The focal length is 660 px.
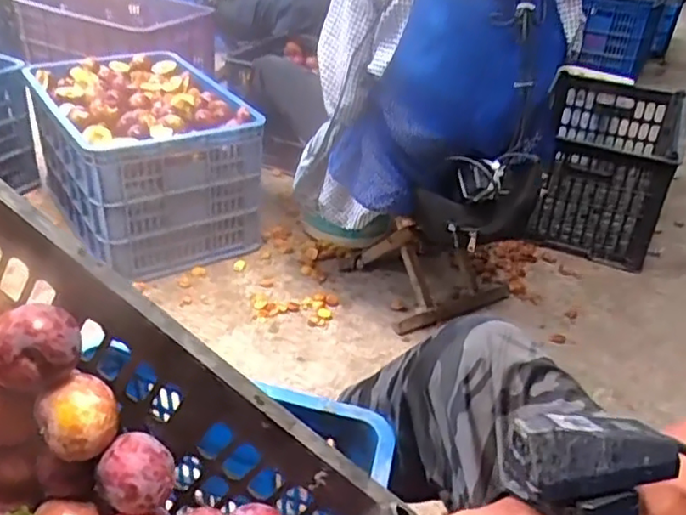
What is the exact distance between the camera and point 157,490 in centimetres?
48.7

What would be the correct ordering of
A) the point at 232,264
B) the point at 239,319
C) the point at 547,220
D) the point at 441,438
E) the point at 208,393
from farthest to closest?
the point at 547,220 → the point at 232,264 → the point at 239,319 → the point at 441,438 → the point at 208,393

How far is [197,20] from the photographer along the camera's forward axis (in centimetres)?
213.9

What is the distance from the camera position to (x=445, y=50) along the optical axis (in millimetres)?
1009

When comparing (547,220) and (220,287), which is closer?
(220,287)

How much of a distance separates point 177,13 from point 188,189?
112.1 centimetres

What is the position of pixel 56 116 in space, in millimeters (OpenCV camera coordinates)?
(-569, -279, 1302)

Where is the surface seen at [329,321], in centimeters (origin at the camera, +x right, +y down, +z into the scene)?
(-2.6, 12.9, 131.6)

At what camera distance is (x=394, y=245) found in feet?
4.898

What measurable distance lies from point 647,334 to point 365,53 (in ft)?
2.781

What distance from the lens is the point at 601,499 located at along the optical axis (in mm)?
277

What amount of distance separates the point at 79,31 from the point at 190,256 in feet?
3.460

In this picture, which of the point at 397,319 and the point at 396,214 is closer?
the point at 396,214

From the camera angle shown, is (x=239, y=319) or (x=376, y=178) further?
(x=239, y=319)

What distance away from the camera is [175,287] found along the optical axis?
1.376 m

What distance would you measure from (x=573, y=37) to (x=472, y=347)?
810 mm

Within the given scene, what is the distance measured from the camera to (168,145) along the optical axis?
1.251 meters

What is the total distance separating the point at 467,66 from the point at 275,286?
0.625 metres

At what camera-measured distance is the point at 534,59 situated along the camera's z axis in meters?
1.054

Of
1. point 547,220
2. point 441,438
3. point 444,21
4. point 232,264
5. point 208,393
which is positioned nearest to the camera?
point 208,393

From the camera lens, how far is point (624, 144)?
2.045m

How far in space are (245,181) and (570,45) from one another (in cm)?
69.4

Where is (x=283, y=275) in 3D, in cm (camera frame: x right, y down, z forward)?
(-13.0, 4.0, 144.2)
